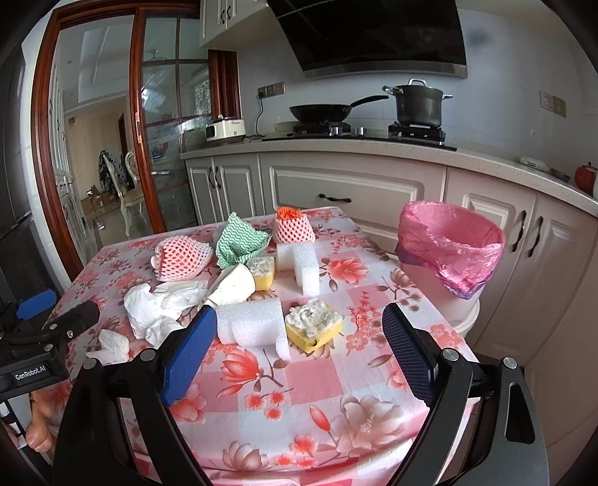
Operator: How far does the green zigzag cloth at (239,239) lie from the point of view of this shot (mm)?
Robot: 448 mm
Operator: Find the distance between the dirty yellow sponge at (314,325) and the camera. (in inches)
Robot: 10.6 in
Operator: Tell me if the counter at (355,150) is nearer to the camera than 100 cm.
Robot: yes
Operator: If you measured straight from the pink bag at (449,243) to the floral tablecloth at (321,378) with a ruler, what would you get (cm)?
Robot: 28.6 cm
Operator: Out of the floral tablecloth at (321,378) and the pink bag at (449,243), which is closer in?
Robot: the floral tablecloth
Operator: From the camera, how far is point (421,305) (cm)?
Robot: 31.3 cm
